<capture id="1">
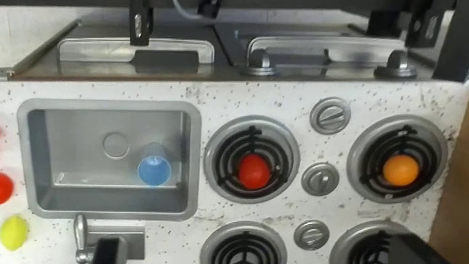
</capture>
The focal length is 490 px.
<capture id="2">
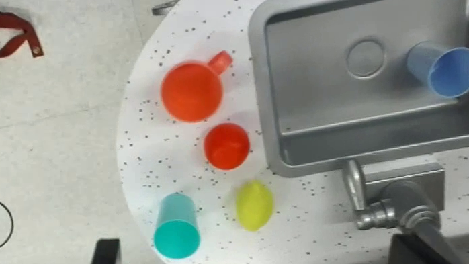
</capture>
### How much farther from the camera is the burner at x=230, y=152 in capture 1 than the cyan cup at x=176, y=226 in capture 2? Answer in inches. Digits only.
7.5

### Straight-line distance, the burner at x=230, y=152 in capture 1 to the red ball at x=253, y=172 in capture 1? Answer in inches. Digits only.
1.7

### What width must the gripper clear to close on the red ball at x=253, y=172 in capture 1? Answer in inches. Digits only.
1.8

